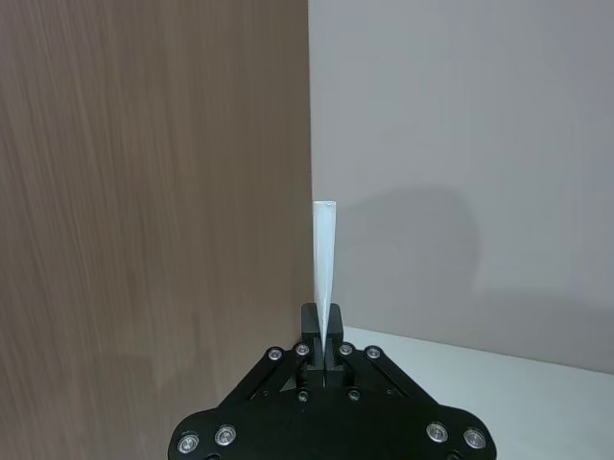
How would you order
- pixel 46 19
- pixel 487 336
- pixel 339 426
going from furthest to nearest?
pixel 487 336 → pixel 46 19 → pixel 339 426

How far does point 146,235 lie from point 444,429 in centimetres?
26.1

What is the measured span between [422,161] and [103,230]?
17.31 inches

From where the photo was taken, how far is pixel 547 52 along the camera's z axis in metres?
0.454

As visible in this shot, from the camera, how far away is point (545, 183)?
0.507 metres

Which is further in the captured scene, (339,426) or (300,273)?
(300,273)

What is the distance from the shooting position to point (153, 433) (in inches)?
13.13

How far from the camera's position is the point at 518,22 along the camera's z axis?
45.1 cm

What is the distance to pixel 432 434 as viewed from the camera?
110 mm

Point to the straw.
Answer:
(324, 259)

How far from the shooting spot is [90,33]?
23.9 centimetres

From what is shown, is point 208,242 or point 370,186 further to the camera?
point 370,186

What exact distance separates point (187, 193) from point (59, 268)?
0.130m

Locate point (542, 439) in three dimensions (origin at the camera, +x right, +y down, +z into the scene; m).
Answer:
(0.290, 0.255, 0.458)

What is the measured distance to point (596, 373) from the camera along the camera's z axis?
576 mm

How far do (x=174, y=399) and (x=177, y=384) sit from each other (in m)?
0.013

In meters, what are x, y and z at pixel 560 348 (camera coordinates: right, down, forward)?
(0.394, 0.180, 0.578)

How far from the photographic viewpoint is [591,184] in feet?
1.599
